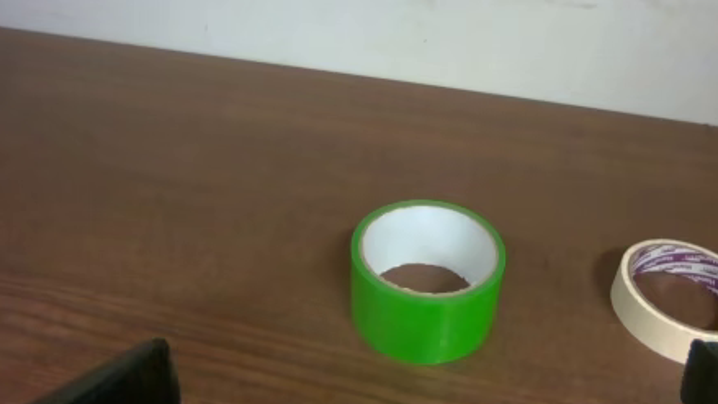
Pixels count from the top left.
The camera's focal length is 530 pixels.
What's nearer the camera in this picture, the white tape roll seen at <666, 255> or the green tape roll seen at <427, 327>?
the green tape roll
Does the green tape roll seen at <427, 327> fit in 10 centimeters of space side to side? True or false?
true
